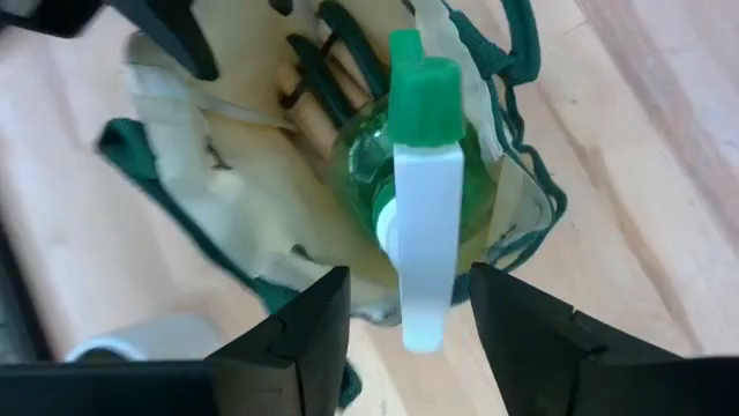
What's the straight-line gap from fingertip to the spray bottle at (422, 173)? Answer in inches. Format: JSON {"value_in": 1.4}
